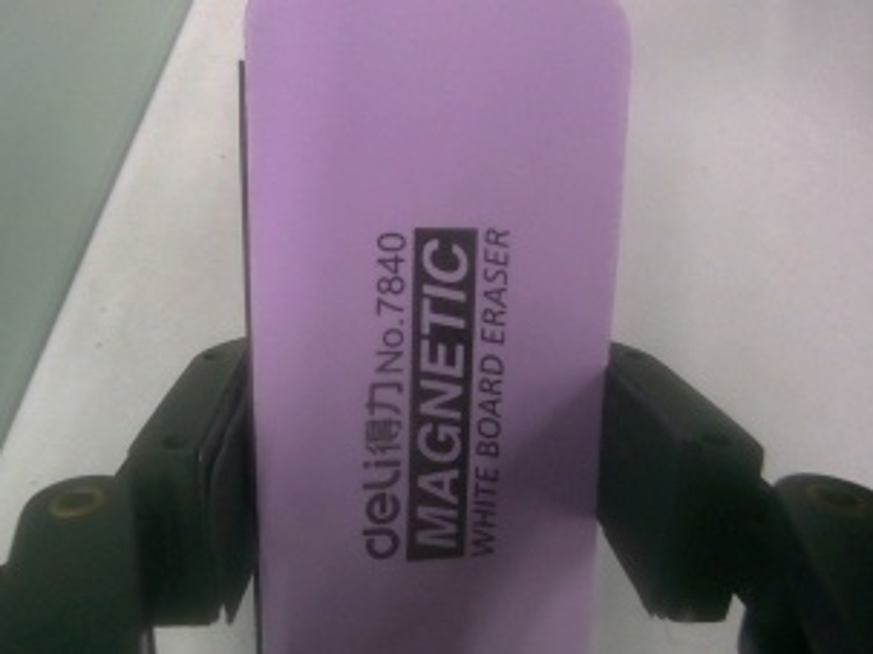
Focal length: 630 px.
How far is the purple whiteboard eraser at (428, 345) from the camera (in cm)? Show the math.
Real size: about 4.4 cm
Edge pixels: (254, 345), (606, 345)
Size in the image = 606 - 254 = 352 px
Distance from the camera = focal length * real size / size in the image = 630 * 4.4 / 352 = 7.9 cm
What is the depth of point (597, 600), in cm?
13.4
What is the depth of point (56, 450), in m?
0.132
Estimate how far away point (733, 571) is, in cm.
6.9
